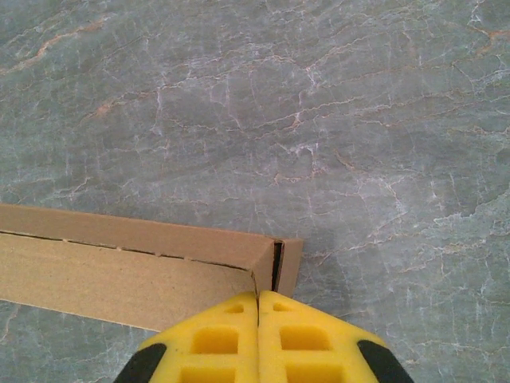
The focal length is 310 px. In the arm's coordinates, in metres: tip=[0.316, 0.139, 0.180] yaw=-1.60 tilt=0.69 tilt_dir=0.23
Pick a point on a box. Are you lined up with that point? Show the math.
Box: at (146, 274)
Spot straight below the gripper: (300, 273)
Offset right in the image ≈ -0.049 m
Offset up in the image ≈ 0.008 m
Image right, in the arm's axes = (cos(yaw), sin(yaw)) = (cos(-1.60), sin(-1.60)) = (-0.029, -1.000)
Image up, in the arm's axes = (-sin(yaw), cos(yaw)) = (1.000, -0.029)
Move = offset right * image right + offset up * image up = -0.049 * (-0.029, -1.000) + 0.008 * (1.000, -0.029) = (0.009, 0.049) m
Goal = tip + move = (0.316, 0.139) + (0.009, 0.049) = (0.325, 0.188) m
Length of the move = sqrt(0.009^2 + 0.049^2) = 0.050 m
Lined up (within 0.02 m)? 0.050 >= 0.02, so no
